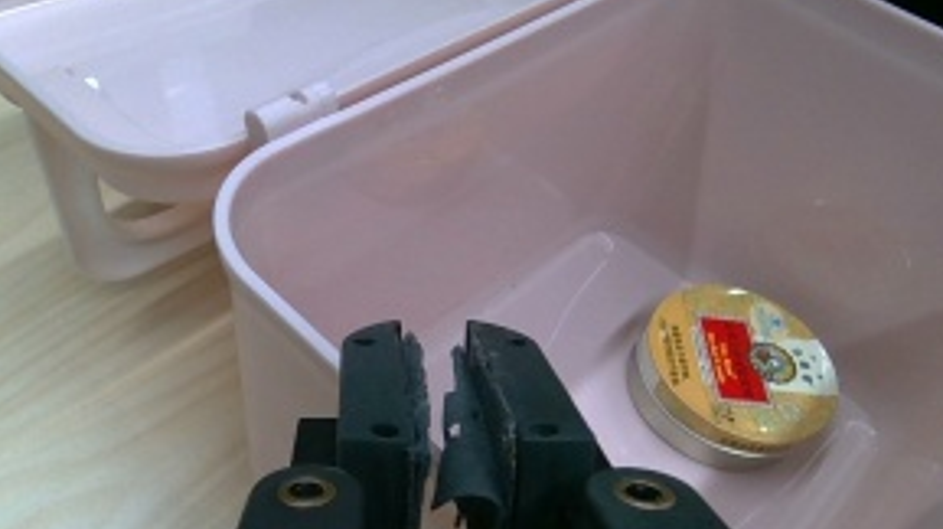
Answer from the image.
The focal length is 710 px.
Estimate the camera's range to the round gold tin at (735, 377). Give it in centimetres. ~24.8 centimetres.
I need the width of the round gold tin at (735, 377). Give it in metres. ~0.068 metres.
